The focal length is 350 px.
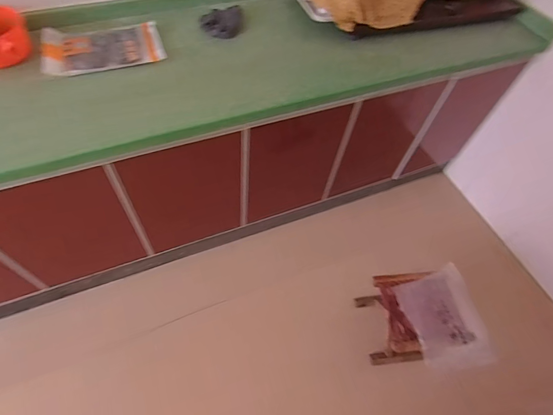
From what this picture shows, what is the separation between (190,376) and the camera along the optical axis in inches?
75.12

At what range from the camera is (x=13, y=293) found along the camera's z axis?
4.161 feet

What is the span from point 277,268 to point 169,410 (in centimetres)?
105.2

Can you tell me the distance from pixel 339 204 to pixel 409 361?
2.338 feet

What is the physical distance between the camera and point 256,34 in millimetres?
1067

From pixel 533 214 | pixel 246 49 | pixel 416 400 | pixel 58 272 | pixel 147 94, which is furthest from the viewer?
pixel 533 214

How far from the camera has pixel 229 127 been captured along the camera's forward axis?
0.916 m

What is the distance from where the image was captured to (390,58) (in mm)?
1057

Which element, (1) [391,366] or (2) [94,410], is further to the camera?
(2) [94,410]

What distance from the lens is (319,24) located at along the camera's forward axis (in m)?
1.117

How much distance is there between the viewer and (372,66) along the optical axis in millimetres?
1055

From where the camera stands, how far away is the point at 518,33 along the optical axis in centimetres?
136.6

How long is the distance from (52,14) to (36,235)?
64.3cm

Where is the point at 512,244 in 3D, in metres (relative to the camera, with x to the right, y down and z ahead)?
(1.179, 0.178, 1.794)

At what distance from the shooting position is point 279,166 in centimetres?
152.3

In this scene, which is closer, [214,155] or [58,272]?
[58,272]

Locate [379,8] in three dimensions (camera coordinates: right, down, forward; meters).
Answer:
(0.329, -0.642, 1.106)

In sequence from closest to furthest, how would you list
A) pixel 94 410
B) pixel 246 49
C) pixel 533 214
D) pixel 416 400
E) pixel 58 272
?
pixel 246 49
pixel 58 272
pixel 416 400
pixel 533 214
pixel 94 410

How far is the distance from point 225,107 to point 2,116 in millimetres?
530

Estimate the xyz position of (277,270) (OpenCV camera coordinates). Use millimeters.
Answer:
(1, 263, 1503)

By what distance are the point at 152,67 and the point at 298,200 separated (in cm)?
84.0

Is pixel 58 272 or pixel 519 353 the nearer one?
pixel 58 272

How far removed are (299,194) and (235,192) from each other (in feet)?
0.978
